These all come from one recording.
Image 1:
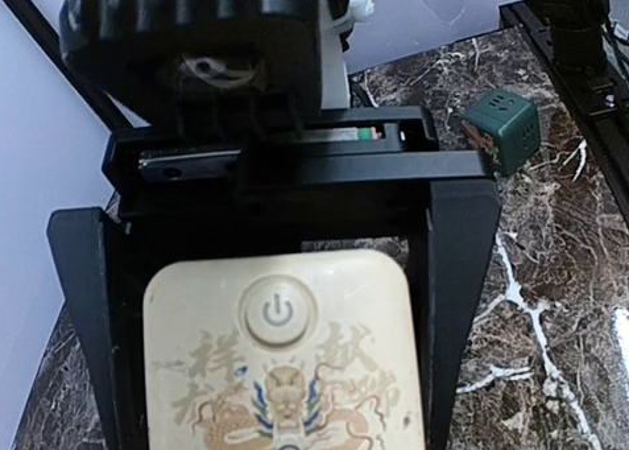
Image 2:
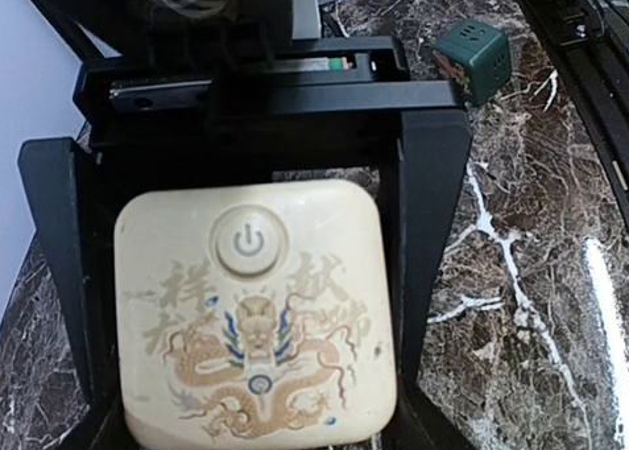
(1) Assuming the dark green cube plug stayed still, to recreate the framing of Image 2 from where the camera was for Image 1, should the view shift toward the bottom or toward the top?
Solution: toward the bottom
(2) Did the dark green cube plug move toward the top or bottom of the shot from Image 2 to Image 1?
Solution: bottom
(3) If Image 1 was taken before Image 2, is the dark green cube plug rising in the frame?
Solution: yes
